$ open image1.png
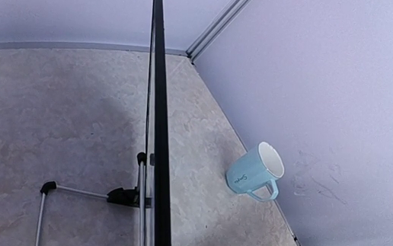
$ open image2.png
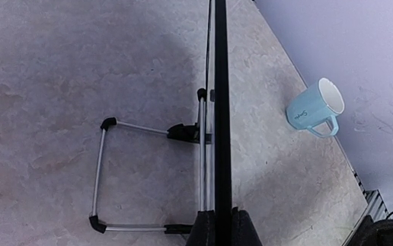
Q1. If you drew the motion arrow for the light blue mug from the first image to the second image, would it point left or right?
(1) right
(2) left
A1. 1

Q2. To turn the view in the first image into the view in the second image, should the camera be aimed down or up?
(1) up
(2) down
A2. 2

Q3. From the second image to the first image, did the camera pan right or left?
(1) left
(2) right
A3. 2

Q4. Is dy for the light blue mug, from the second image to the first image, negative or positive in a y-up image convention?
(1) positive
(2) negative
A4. 2

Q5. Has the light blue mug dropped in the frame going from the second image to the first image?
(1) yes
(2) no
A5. 1

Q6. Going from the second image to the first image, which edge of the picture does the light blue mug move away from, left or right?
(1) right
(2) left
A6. 1

